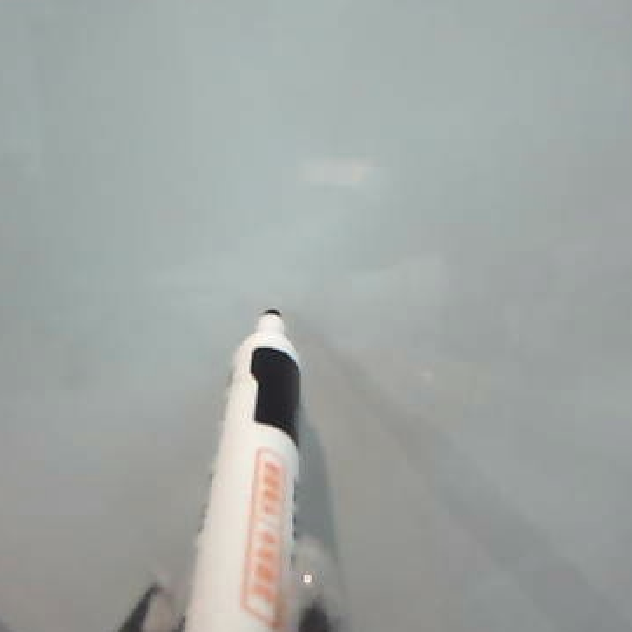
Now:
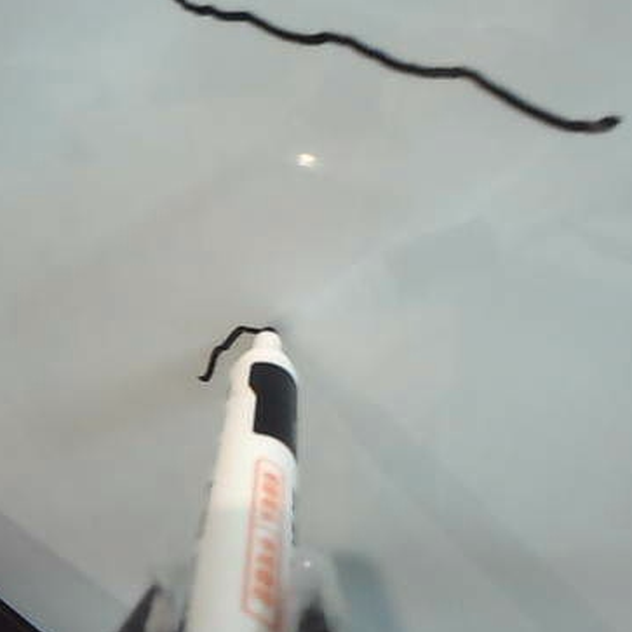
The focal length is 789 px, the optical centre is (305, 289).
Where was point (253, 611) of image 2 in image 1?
moved
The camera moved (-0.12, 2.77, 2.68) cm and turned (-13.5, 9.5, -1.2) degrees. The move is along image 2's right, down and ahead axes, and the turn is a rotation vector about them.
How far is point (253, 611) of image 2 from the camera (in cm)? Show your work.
Same point in image 1: it moved, so can't triangulate
Estimated depth ≈ 9.1 cm
